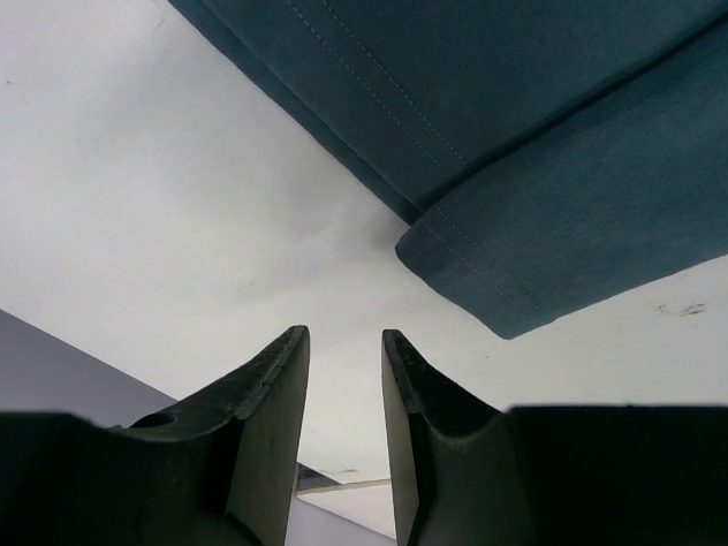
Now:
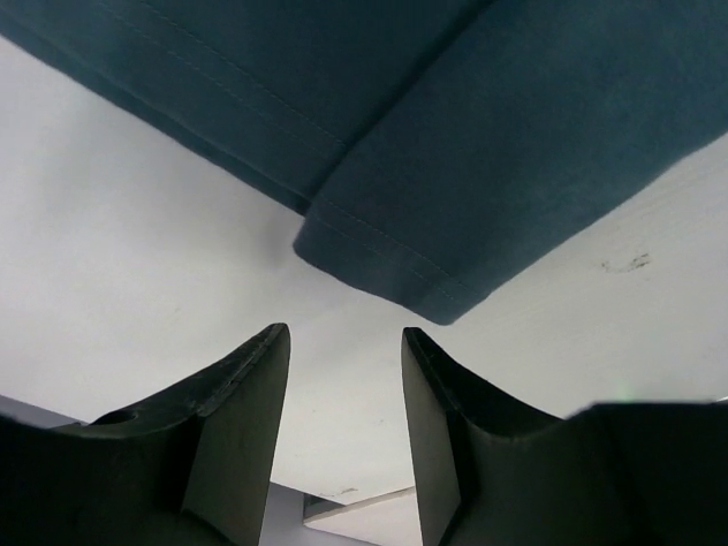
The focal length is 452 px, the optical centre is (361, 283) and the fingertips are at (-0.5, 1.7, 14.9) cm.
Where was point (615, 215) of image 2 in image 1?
[693, 269]
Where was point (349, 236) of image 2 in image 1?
[452, 249]
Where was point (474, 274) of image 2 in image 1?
[550, 300]
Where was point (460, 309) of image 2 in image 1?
[526, 327]
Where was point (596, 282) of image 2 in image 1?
[648, 321]
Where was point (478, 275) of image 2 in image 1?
[554, 301]
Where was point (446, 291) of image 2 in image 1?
[520, 310]
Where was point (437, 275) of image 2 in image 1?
[516, 295]
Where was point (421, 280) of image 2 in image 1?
[500, 297]
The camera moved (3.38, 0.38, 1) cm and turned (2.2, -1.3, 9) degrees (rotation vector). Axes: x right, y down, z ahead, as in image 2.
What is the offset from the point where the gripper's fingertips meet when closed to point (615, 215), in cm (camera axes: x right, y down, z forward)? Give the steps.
Match in image 1: (693, 269)
Lens distortion: small
Corrected for the turn = (693, 269) rotated by (-2.2, 1.3, -9) degrees = (703, 233)
Shift in x = 703 - 615 = 88 px
Pixels from centre = 703 - 361 = 342 px
Depth = (focal length * move right - pixels from centre * move ahead) / shift = (452 * 3.38 - 342 * 1) / 88 = (1527.76 - 342) / 88 = 1185.76 / 88 = 13.5 cm
Right of the camera = (x - centre x) * depth / focal length = (615 - 361) * 13.5 / 452 = 7.6 cm
Down from the camera = (y - centre y) * depth / focal length = (215 - 283) * 13.5 / 452 = -2.0 cm
From the fingertips = (right, down, depth) - fingertips = (7.6, -2.0, 13.5) - (-0.5, 1.7, 14.9) = (8.1, -3.7, -1.4) cm
Is that point where the fingertips would close? no
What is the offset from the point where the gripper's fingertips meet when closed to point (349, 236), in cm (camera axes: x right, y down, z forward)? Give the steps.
Match in image 1: (452, 249)
Lens distortion: small
Corrected for the turn = (452, 249) rotated by (-2.2, 1.3, -9) degrees = (457, 252)
Shift in x = 457 - 349 = 108 px
Pixels from centre = 457 - 361 = 96 px
Depth = (focal length * move right - pixels from centre * move ahead) / shift = (452 * 3.38 - 96 * 1) / 108 = (1527.76 - 96) / 108 = 1431.76 / 108 = 13.3 cm
Right of the camera = (x - centre x) * depth / focal length = (349 - 361) * 13.3 / 452 = -0.4 cm
Down from the camera = (y - centre y) * depth / focal length = (236 - 283) * 13.3 / 452 = -1.4 cm
From the fingertips = (right, down, depth) - fingertips = (-0.4, -1.4, 13.3) - (-0.5, 1.7, 14.9) = (0.1, -3.1, -1.6) cm
Is that point where the fingertips would close? no
